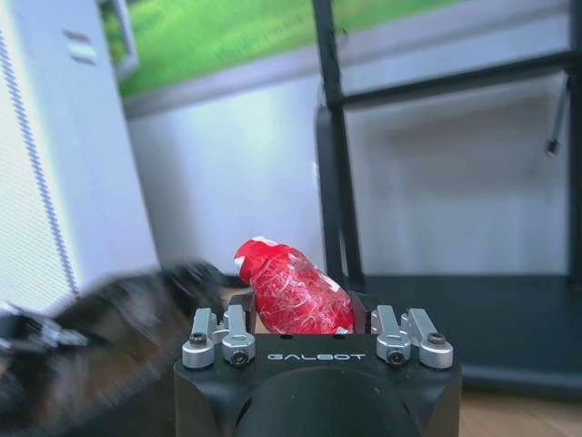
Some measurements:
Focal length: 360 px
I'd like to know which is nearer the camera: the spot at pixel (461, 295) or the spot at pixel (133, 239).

The spot at pixel (461, 295).

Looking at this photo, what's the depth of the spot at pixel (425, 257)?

104.5 cm.

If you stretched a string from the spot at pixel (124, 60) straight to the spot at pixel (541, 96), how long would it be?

132.3 cm.

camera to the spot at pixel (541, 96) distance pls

83.9 cm.

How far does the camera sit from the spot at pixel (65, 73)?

88.8 cm.

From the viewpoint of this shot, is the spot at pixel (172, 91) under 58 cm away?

No.

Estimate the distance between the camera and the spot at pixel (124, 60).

129.8 cm.

